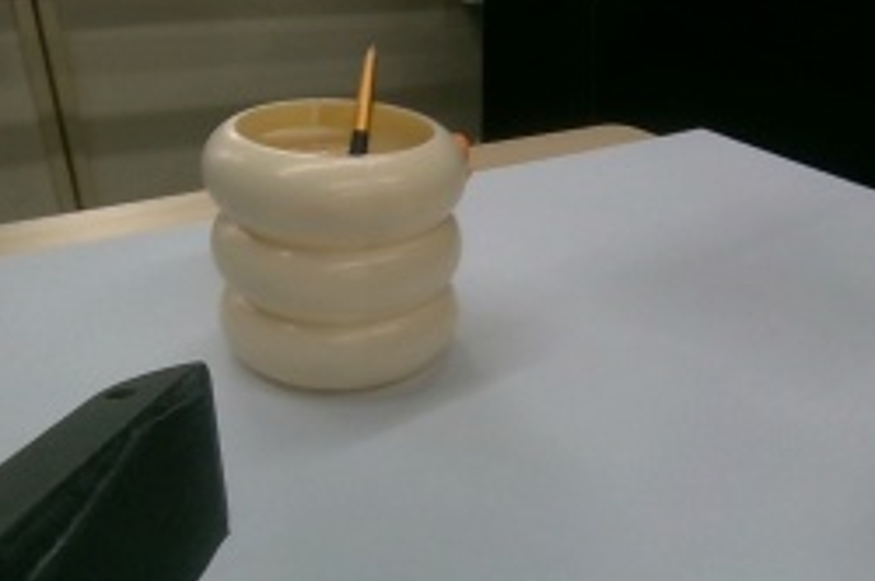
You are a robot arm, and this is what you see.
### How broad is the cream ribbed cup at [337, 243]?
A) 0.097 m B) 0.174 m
A)

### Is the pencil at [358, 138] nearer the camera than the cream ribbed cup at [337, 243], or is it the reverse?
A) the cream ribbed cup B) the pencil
A)

